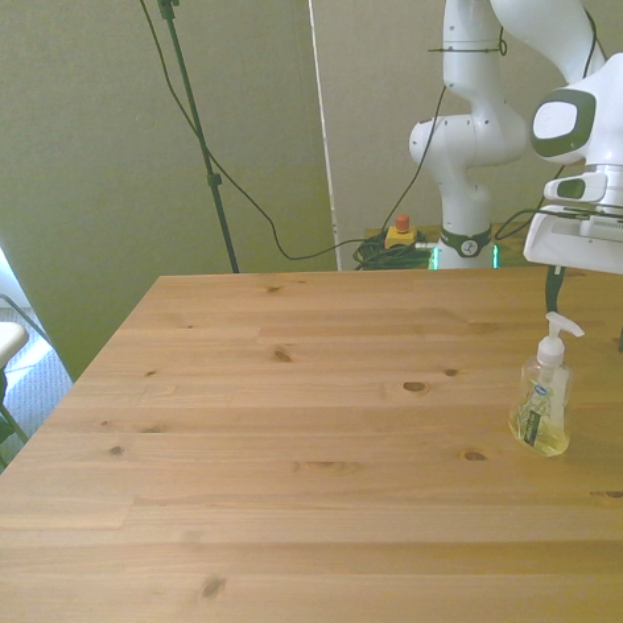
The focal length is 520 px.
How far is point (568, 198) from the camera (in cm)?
61.6
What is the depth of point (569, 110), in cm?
62.3
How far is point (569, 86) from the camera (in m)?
0.649
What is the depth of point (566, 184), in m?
0.613
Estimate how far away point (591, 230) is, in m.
0.631
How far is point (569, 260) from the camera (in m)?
0.641
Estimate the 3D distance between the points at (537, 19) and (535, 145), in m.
0.197
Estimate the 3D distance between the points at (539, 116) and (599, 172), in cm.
12.0
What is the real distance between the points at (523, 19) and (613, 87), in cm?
21.6
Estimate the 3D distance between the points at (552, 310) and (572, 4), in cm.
42.5
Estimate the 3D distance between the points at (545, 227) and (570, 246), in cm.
3.8
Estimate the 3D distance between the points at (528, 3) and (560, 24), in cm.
5.6
